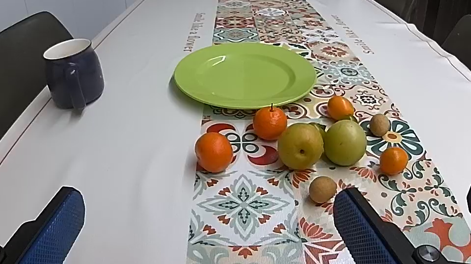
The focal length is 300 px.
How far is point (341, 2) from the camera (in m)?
0.949
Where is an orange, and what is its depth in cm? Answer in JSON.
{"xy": [213, 148], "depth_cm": 30.1}
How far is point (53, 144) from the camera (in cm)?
37.0
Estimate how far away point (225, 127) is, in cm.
38.8
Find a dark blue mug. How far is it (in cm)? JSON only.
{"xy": [74, 75], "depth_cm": 39.0}
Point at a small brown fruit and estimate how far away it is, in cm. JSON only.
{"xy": [322, 187], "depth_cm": 26.5}
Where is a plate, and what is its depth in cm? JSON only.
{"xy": [254, 75], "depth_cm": 48.9}
